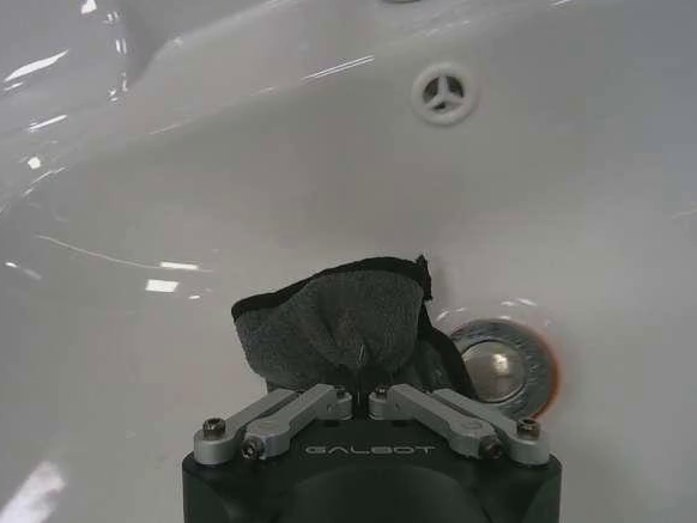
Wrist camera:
Input: Estimate the distance between the camera and pixel (283, 199).
Output: 26.3 cm
Input: How far into the scene is pixel (429, 152), counting from the camera?
Output: 23.6 cm
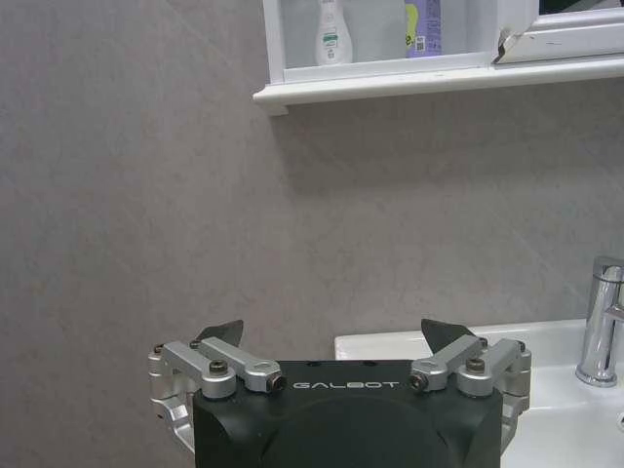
Input: Estimate the distance between the camera and pixel (417, 130).
Output: 62.5 cm
Input: How far into the scene is pixel (312, 278), counting from the camera?
Output: 68.8 cm
